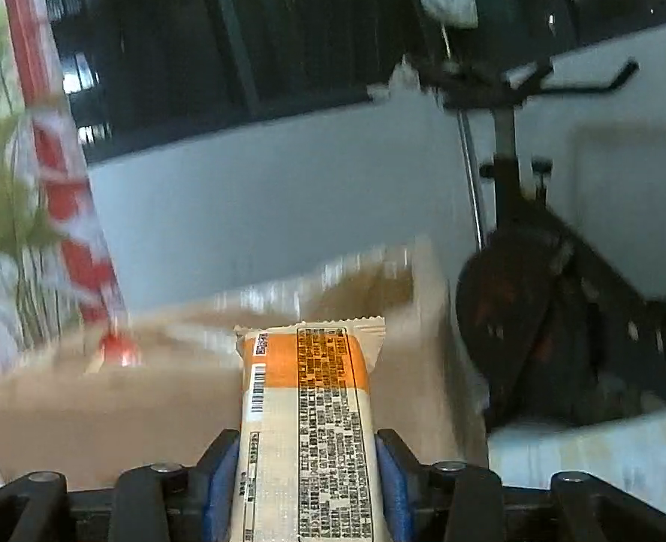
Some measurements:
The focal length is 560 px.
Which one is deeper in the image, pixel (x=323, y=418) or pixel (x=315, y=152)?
pixel (x=315, y=152)

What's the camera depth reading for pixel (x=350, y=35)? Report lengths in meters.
1.70 m

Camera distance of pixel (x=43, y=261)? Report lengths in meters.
0.81 m

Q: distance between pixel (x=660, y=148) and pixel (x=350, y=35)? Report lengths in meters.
1.02 m

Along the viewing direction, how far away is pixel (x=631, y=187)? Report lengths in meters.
1.26 m

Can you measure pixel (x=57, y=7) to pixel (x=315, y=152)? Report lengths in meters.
0.85 m

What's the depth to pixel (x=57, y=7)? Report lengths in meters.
1.30 m

